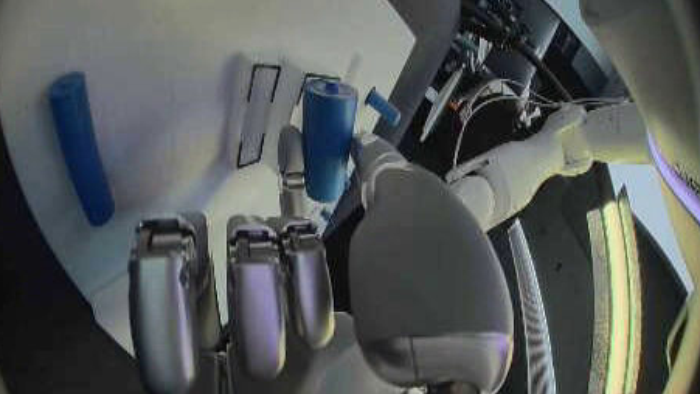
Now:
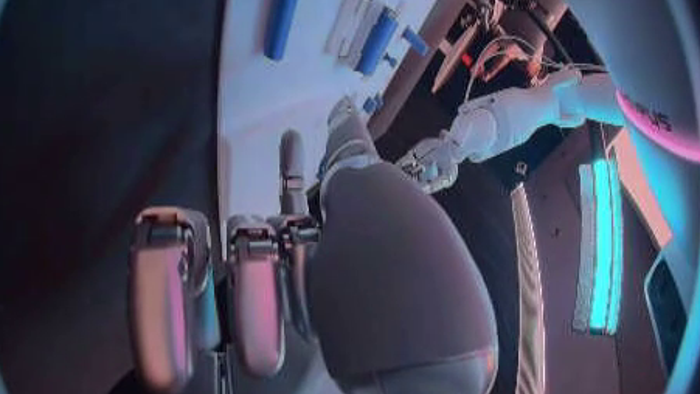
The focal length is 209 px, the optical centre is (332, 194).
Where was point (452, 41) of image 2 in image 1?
[438, 87]
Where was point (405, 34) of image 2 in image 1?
[371, 101]
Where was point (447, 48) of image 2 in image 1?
[434, 96]
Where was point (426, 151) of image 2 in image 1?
hidden
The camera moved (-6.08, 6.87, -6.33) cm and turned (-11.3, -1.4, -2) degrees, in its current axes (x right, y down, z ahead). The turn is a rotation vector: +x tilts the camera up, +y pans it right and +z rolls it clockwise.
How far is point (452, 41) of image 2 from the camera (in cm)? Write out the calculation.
Same point in image 1: (438, 87)
Lens distortion: too large to triangulate
Depth: about 125.5 cm
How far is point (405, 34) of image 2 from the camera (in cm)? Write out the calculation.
Same point in image 1: (371, 101)
Lens distortion: too large to triangulate
Depth: about 26.9 cm
